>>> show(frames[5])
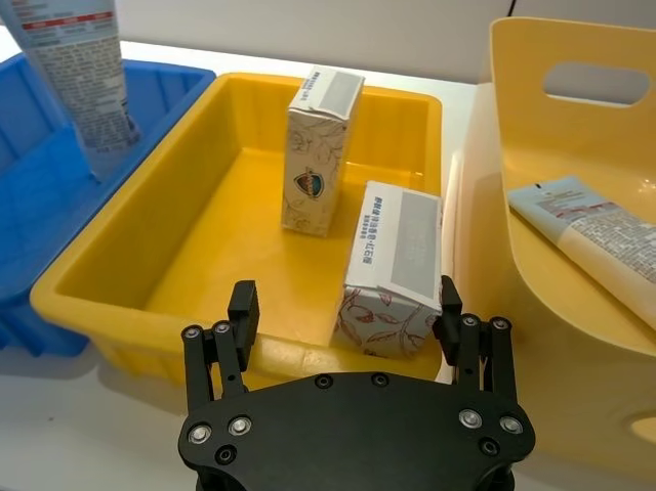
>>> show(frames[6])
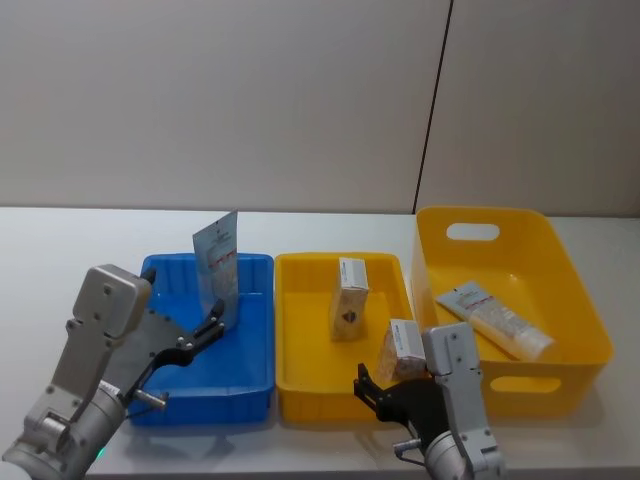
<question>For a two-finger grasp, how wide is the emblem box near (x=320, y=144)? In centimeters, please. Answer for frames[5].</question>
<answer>4 cm</answer>
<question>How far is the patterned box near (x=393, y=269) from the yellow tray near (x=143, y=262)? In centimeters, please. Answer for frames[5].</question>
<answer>16 cm</answer>
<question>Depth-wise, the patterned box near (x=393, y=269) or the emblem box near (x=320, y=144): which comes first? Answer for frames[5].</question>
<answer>The patterned box</answer>
